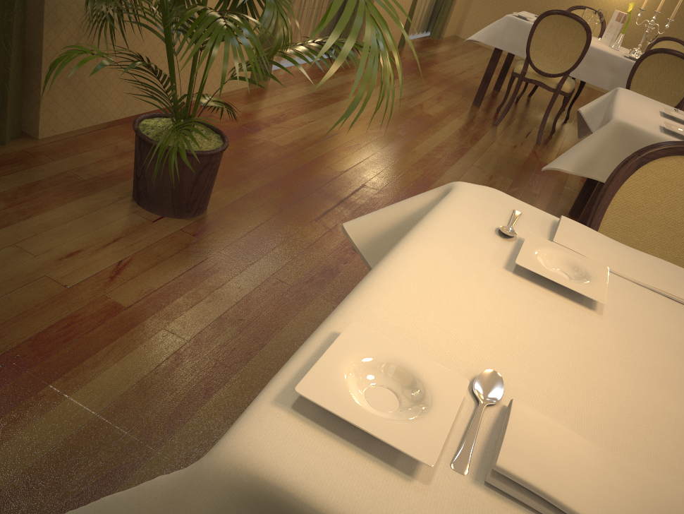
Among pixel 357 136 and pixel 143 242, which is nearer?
pixel 143 242

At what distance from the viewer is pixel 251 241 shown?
2396mm

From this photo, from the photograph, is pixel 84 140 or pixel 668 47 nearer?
pixel 84 140

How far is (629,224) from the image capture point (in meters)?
1.59

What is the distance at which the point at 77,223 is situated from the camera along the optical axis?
2.17 m

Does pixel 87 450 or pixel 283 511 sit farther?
pixel 87 450

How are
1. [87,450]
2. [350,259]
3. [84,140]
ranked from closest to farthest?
1. [87,450]
2. [350,259]
3. [84,140]

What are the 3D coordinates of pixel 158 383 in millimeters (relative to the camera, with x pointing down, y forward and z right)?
(332, 1657, -485)

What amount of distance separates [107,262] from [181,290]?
0.26 m

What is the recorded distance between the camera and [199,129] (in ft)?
8.01

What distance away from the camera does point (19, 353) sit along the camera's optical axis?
63.3 inches

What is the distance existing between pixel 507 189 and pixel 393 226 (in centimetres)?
256

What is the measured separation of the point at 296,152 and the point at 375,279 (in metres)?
2.44

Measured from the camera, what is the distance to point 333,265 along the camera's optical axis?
243cm

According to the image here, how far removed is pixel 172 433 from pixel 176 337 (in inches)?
14.0

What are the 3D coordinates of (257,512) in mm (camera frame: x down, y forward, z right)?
(236, 582, -78)

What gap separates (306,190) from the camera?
2.93 m

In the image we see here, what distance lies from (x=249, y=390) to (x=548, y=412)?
1.10m

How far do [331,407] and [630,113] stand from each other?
8.58 feet

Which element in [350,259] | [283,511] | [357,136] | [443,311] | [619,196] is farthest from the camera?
[357,136]

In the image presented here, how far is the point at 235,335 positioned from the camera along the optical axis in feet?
6.26

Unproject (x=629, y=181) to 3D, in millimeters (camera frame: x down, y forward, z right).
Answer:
(-191, 1577, 729)

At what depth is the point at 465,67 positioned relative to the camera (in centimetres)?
672
